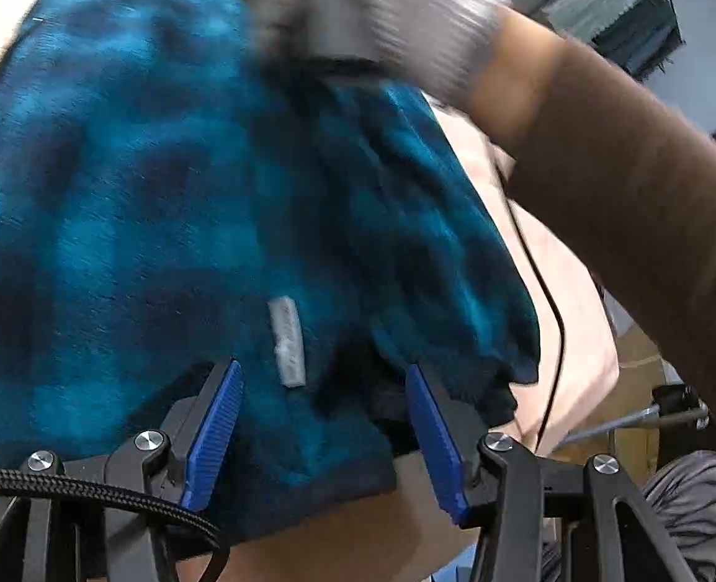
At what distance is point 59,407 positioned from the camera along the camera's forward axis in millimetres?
77

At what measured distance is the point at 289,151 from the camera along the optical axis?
0.16 metres

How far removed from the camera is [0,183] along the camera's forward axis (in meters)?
0.07

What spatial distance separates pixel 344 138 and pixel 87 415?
0.532 feet

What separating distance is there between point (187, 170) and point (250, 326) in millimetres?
61

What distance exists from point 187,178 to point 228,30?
119mm

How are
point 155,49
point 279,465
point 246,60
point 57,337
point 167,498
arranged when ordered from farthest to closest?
point 246,60
point 155,49
point 279,465
point 57,337
point 167,498

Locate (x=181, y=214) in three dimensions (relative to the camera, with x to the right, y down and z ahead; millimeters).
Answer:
(-60, -26, 118)

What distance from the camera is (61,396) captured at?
7.9 cm

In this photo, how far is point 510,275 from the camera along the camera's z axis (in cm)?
20.7

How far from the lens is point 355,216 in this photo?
0.17 meters

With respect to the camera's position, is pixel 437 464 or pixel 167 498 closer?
pixel 167 498

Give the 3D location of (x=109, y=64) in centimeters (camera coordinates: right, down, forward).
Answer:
(-10.0, -9.3, 11.1)

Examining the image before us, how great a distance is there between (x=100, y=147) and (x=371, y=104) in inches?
5.86

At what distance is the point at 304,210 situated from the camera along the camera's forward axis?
154mm

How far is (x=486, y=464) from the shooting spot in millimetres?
76

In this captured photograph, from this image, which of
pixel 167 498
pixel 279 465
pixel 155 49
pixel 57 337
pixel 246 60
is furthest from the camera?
pixel 246 60

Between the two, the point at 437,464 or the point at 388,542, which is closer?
the point at 437,464

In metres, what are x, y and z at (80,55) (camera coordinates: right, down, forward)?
(-0.113, -0.098, 0.104)

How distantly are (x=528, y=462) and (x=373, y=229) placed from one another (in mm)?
119

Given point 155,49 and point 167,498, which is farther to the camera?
point 155,49

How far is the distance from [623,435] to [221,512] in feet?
4.99

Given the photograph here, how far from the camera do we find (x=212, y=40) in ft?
0.53
